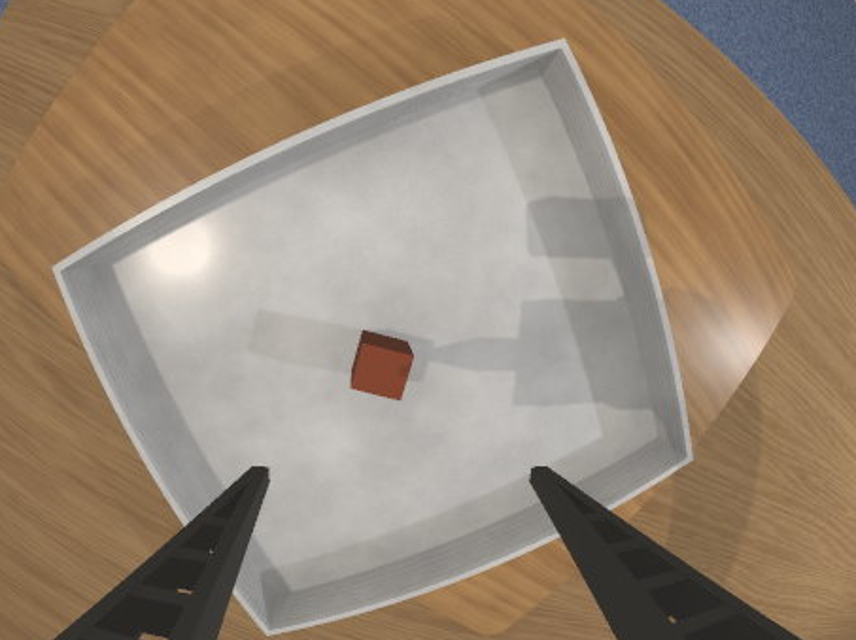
Prompt: lateral offset of the tray at pixel (431, 263) from the gripper fingers?
Response: About 2.3 cm right.

Prompt: On which side, left or right, of the fingers is pixel (354, 544)?
Response: I'm going with left.

Prompt: How far must the arm move sideways so the gripper is aligned with the block at pixel (380, 365)?
Response: 0.3 cm left.

Prompt: Tell me whether the jaws would still fall short of the tray at pixel (431, 263) once pushed 30 cm along their axis. (yes/no)
Response: no

Prompt: How far do I shift left or right to line up with pixel (307, 267)?
Response: It's 3.9 cm left.

Prompt: Can you tell me the distance from the gripper's fingers to pixel (403, 238)?
Response: 13.9 cm in a straight line.

